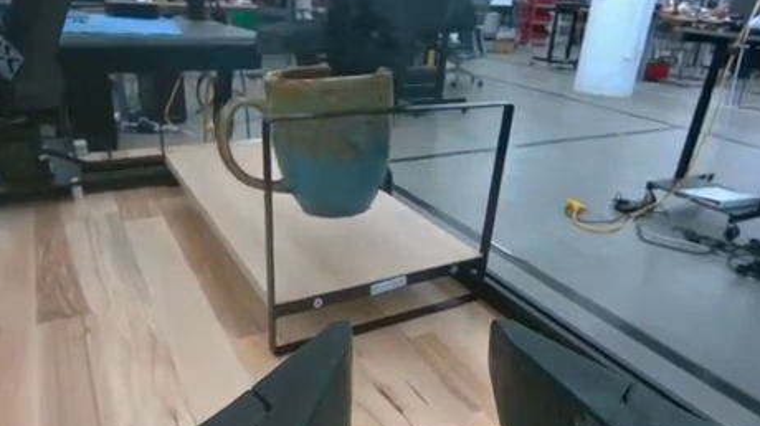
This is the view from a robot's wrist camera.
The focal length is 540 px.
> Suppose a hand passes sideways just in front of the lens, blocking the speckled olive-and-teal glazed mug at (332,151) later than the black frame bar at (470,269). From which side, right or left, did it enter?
right
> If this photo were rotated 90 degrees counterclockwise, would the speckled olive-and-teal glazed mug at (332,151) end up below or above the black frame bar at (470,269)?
below
